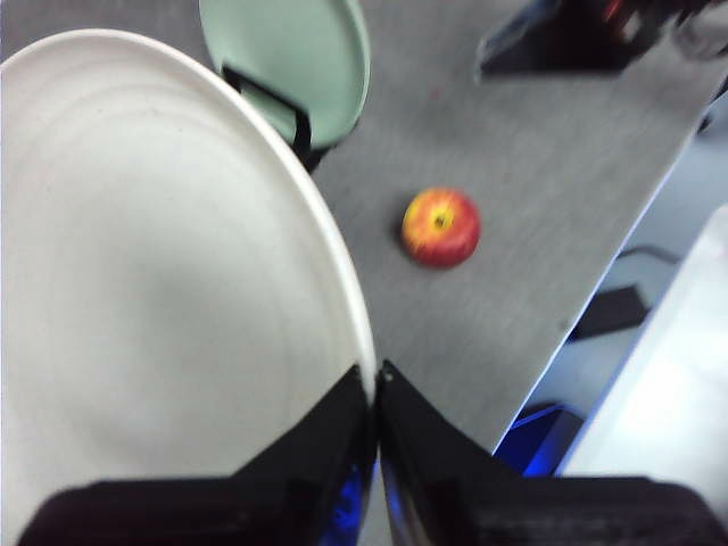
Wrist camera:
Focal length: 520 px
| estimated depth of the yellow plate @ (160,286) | 17.3 cm |
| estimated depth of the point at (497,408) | 45.4 cm |
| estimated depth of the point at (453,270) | 50.8 cm |
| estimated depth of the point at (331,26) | 47.4 cm |
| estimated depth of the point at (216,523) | 5.2 cm |
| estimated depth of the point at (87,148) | 16.9 cm |
